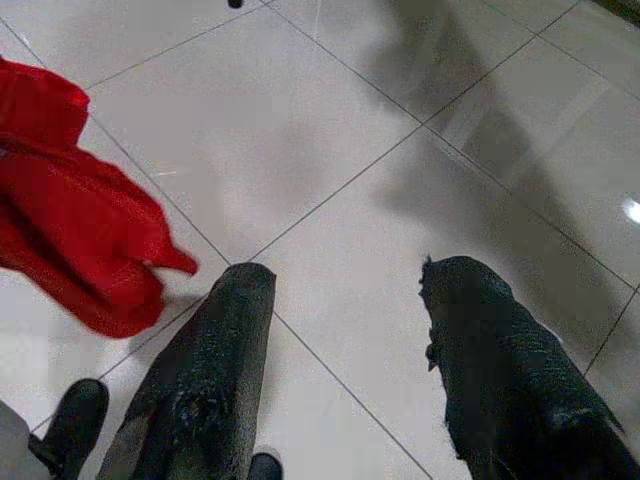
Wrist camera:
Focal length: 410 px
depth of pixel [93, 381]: 600 mm
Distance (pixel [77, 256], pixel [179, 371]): 314 mm
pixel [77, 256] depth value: 321 mm
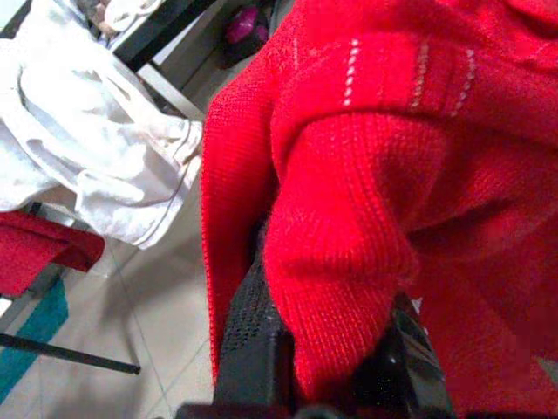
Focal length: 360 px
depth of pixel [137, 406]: 1015 mm
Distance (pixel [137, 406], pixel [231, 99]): 1181 mm
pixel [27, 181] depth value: 343 mm
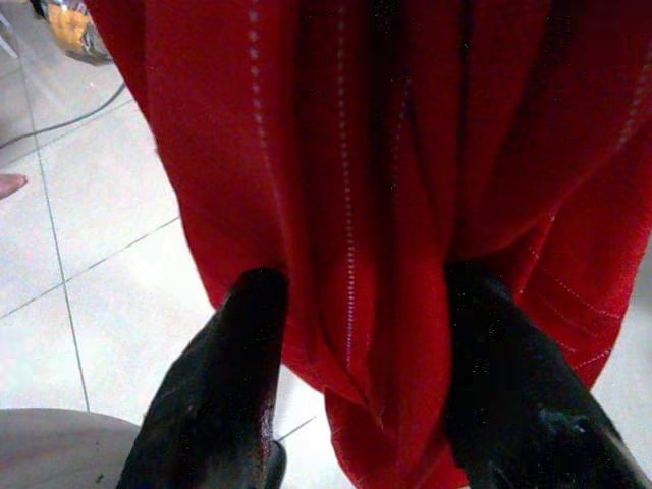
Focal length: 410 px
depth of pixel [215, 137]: 69 mm
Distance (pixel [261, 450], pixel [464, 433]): 34 mm
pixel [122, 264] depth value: 894 mm
